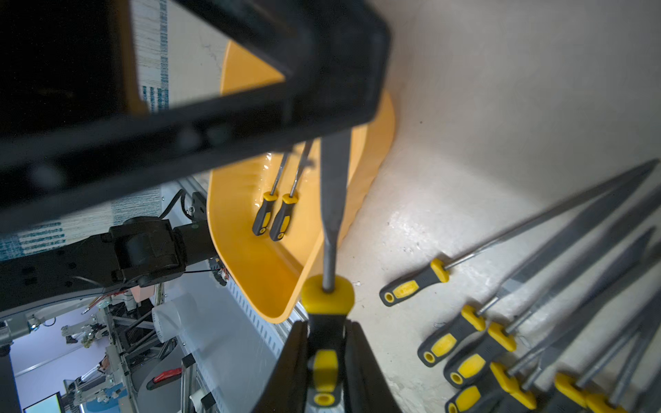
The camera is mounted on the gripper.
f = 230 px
Is the separation between the spot at [392, 378] and the camera under 56 centimetres? Return a boolean. True
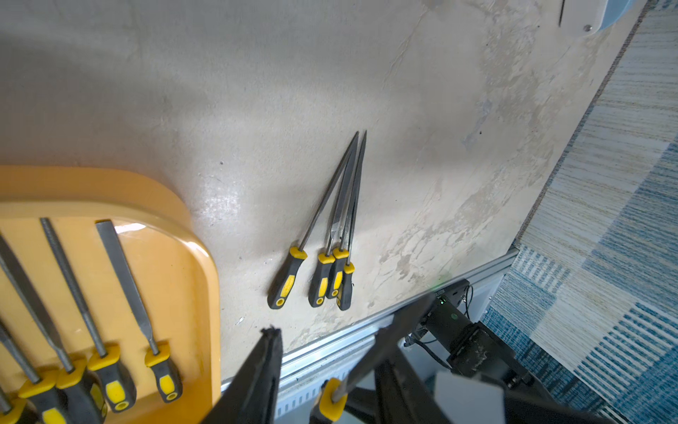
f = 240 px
Is the separation between the spot at [346, 300] and the camera under 66 centimetres? Return a boolean. True
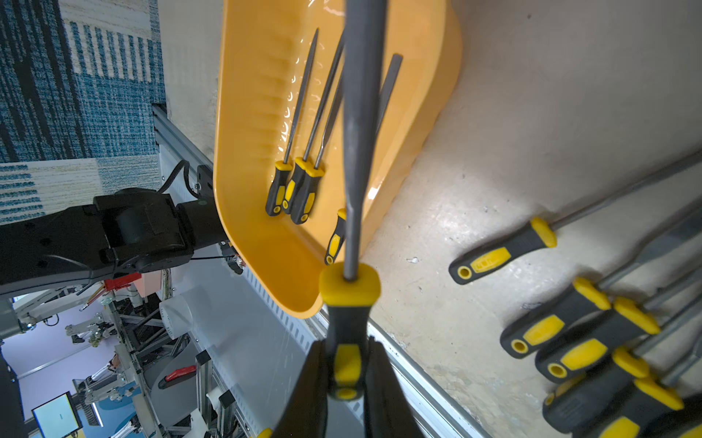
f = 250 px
Is the separation between the spot at [442, 417] and the camera under 9.4 centimetres? Return a boolean. False
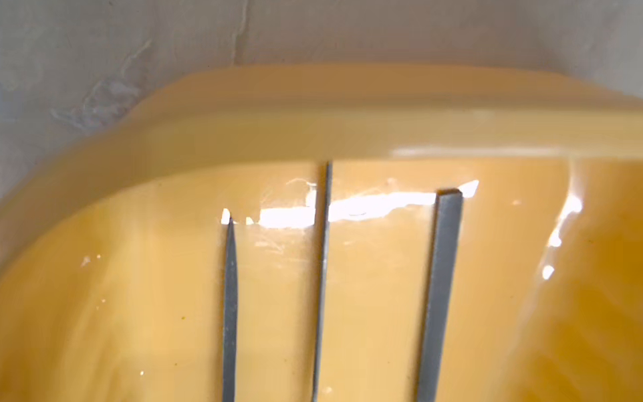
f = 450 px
Is the separation between the spot at [639, 348] and the camera under 20 centimetres? Return a boolean. True
